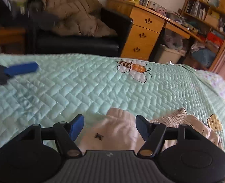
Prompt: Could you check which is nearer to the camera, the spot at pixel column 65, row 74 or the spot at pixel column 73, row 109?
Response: The spot at pixel column 73, row 109 is closer.

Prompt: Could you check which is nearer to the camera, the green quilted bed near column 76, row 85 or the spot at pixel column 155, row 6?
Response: The green quilted bed near column 76, row 85 is closer.

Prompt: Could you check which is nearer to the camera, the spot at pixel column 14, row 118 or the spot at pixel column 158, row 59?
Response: The spot at pixel column 14, row 118 is closer.

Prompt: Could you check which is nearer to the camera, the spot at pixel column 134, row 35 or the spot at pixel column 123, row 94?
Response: The spot at pixel column 123, row 94 is closer.

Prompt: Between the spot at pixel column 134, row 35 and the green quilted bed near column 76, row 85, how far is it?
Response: About 38.3 in, straight-line.

